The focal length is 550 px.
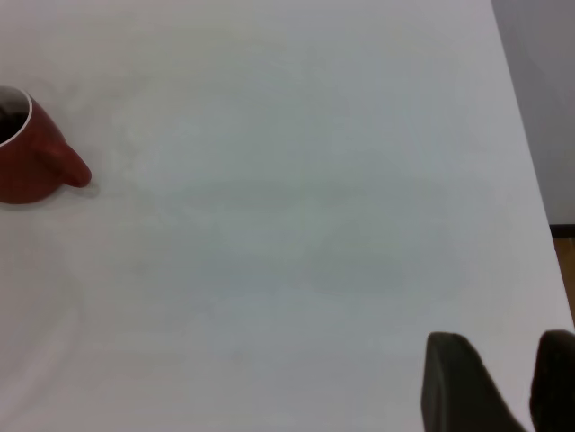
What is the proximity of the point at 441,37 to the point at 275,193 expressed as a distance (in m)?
0.301

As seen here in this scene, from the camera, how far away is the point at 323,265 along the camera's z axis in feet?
1.700

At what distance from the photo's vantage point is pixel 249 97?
2.045 feet

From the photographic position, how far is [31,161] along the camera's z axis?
1.606ft

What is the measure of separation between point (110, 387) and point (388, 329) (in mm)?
243

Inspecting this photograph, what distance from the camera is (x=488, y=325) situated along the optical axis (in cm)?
48.9

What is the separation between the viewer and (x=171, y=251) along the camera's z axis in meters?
0.526

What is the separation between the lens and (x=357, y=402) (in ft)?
1.495

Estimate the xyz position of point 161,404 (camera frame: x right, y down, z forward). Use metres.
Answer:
(-0.100, 0.152, 0.456)

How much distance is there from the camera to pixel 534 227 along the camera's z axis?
0.538 m

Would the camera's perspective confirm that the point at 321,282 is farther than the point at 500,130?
No

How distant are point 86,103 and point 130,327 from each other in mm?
275

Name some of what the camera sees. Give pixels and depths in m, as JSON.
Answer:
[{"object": "red cup", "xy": [32, 154], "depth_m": 0.481}]

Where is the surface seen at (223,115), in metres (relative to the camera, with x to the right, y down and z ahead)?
(-0.066, -0.117, 0.610)

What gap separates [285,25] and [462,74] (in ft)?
0.727

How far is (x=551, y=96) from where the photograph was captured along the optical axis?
37.87 inches

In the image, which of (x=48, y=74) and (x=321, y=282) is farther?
(x=48, y=74)

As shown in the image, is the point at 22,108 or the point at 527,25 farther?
the point at 527,25
